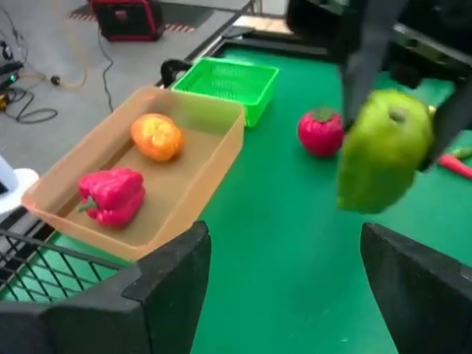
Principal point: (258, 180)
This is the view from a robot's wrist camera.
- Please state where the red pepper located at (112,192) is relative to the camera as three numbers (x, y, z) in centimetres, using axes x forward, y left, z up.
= [37.1, 17.1, -1.4]
